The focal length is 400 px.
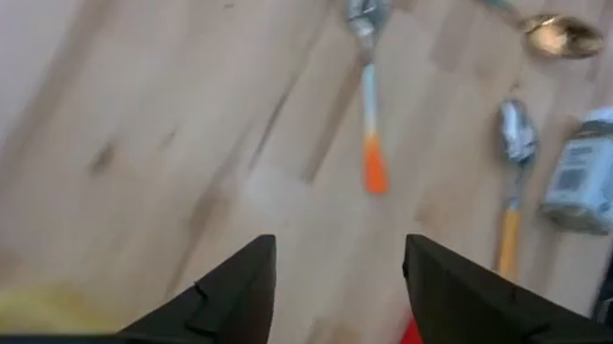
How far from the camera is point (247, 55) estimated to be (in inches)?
10.61

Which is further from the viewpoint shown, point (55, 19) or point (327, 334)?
point (327, 334)

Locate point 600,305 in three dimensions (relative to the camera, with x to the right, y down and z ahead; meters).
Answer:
(0.284, 0.129, 0.378)

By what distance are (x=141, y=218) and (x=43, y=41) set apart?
0.116m

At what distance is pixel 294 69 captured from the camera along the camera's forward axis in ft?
0.922

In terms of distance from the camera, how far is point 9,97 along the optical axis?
0.222m

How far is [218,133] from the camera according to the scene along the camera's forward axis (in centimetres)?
26.2

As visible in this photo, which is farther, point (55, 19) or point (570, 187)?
point (570, 187)

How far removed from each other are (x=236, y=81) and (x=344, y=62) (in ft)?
0.270

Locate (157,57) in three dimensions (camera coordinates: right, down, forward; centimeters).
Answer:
(-9.3, -7.2, 25.0)

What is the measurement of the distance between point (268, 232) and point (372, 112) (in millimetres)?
119

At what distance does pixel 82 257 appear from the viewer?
0.765 ft

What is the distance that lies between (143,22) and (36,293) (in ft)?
0.558

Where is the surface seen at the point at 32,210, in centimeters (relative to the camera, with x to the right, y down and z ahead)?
(-15.6, 2.2, 22.5)

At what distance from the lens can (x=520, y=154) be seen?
339 mm

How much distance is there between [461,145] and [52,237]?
11.81 inches

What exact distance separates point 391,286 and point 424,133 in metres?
0.123

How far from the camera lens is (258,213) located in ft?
0.887

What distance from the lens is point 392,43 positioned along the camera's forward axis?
309mm

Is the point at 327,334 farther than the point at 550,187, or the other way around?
the point at 550,187

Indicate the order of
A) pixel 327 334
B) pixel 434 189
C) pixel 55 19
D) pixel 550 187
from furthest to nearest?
pixel 550 187, pixel 434 189, pixel 327 334, pixel 55 19

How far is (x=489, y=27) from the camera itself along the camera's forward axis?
342mm

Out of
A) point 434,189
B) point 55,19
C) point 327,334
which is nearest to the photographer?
point 55,19
